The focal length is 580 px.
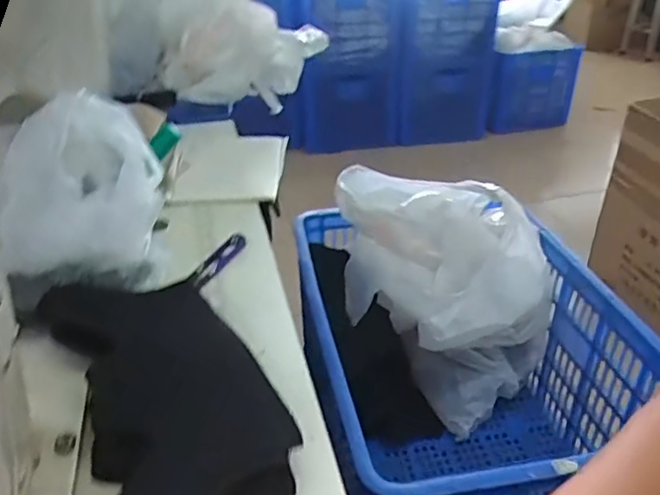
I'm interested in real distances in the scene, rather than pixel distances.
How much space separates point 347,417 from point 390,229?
0.36 m

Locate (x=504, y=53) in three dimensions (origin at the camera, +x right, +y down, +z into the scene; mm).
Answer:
(761, -844, 2518)

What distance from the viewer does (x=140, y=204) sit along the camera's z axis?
1.554 feet

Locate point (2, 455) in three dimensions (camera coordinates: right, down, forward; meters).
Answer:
(-0.158, 0.101, 0.280)

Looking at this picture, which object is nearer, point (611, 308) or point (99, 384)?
point (99, 384)

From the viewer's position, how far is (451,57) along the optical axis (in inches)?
93.89

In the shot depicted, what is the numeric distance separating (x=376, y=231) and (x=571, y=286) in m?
0.30

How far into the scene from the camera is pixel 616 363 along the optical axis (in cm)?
76.8

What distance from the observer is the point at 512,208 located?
88.9 centimetres

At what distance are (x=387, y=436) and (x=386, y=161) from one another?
5.005 ft

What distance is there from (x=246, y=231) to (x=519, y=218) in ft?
1.59

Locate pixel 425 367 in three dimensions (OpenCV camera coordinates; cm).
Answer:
(15.6, 19.7, 94.3)

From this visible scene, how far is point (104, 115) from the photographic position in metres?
0.45

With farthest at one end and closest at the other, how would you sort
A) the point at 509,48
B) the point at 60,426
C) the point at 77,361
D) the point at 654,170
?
1. the point at 509,48
2. the point at 654,170
3. the point at 77,361
4. the point at 60,426

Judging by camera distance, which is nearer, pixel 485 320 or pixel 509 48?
pixel 485 320

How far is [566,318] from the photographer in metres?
0.87

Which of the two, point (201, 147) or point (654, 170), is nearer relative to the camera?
point (201, 147)

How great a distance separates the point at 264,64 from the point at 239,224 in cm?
48.2

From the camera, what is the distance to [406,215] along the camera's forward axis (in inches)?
35.03

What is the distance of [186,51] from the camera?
932 mm

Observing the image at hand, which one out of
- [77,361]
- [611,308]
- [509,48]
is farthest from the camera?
[509,48]

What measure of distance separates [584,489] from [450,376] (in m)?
0.66

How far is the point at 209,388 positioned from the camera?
14.94 inches
